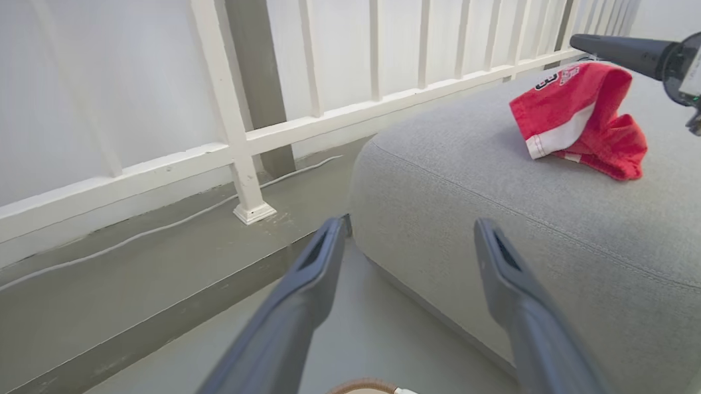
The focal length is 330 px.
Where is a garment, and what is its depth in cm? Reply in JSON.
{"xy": [573, 129], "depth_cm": 38.6}
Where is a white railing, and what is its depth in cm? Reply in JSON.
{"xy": [606, 2], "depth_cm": 199.8}
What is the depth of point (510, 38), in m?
1.34
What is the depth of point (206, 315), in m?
0.59
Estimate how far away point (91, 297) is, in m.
0.54
